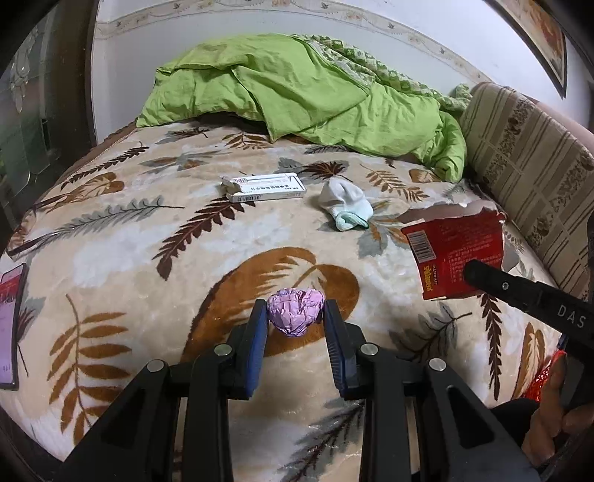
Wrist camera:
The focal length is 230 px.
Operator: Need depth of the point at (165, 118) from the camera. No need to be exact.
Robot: 0.51m.
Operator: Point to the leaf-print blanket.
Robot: (122, 237)
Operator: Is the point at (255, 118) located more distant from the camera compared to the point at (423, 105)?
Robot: Nope.
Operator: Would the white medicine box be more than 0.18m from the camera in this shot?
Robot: Yep.
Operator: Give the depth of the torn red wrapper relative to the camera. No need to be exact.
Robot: 0.13m.
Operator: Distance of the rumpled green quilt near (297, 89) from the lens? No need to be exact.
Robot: 0.47m.
